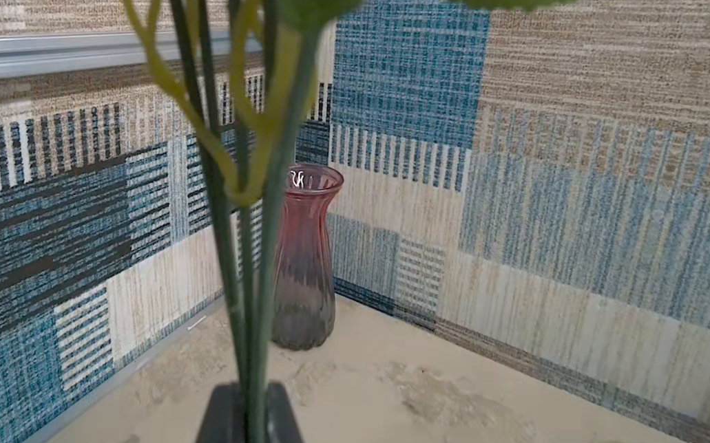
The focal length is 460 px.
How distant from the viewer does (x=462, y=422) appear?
59.6 centimetres

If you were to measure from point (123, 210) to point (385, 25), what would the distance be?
43.7 centimetres

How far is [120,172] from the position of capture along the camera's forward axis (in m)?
0.512

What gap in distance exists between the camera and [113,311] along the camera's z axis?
0.559 m

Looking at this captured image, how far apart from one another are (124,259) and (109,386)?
0.148 metres

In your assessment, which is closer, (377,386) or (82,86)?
(82,86)

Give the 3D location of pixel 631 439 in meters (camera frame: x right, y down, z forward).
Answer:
(0.281, 0.210, 0.621)

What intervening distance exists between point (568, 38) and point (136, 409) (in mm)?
638

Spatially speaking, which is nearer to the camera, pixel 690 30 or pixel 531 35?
pixel 690 30

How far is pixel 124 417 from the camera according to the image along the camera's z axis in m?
0.506

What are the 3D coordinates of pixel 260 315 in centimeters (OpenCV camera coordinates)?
(-1.7, 1.5, 8.0)

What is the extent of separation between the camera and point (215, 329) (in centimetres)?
65.5

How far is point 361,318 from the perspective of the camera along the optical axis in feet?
2.397

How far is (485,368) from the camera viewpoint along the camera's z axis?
0.683m

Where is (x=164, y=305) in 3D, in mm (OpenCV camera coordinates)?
(-273, 113, 640)

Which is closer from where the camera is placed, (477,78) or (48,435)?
(48,435)

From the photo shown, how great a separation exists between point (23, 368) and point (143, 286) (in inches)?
6.61

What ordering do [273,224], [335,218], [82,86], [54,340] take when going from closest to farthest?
[273,224] < [82,86] < [54,340] < [335,218]

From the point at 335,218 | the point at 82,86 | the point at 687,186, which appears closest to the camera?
the point at 82,86

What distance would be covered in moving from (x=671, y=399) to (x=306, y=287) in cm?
44.7

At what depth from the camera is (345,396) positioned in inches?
23.39

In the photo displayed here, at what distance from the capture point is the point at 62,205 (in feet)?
1.486

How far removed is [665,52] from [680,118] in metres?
0.068
